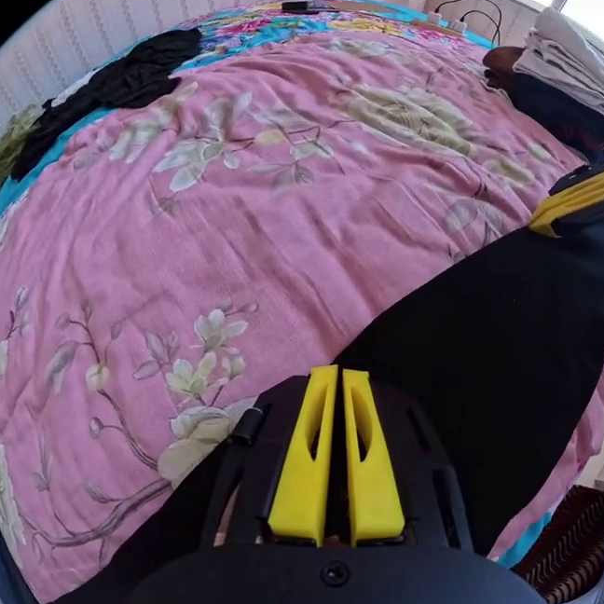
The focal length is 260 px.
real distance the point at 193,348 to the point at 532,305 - 30 centimeters
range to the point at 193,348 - 20 centimeters
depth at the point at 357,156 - 30 centimeters
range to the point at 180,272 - 24 centimeters
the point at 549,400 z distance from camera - 15 centimeters
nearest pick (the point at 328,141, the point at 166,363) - the point at 166,363
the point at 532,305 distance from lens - 19 centimeters
